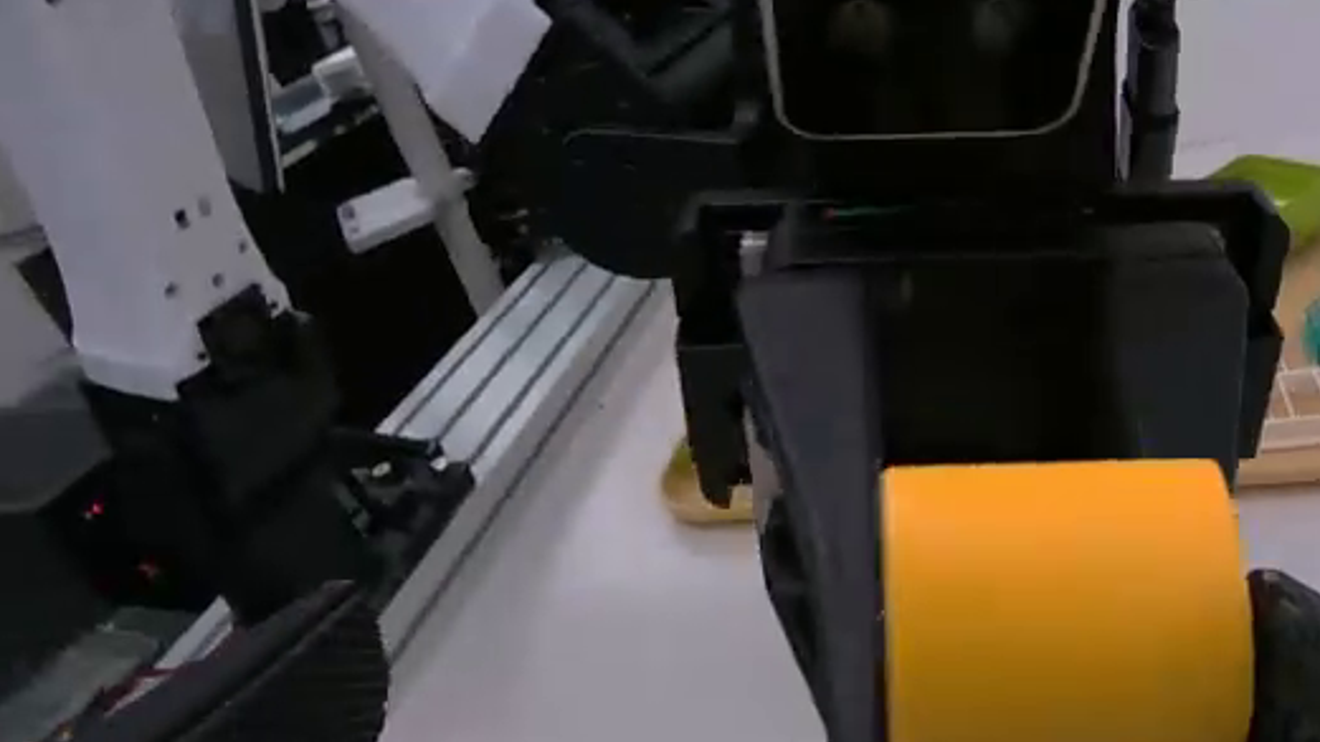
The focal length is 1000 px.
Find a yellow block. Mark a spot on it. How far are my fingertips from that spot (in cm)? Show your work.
Where the fingertips would meet: pixel (803, 631), depth ≈ 9.5 cm
Yellow block: pixel (1065, 598), depth ≈ 8.1 cm
Ahead = object depth - fingertip depth = 8.1 - 9.5 = -1.4 cm
Right of the fingertips ≈ 2.1 cm
Down from the fingertips ≈ -0.8 cm
Distance = √(ahead² + right² + down²) = √((-1.4)² + 2.1² + (-0.8)²) = 2.6 cm
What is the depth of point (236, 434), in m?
0.399
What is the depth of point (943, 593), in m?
0.082
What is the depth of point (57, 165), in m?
0.337
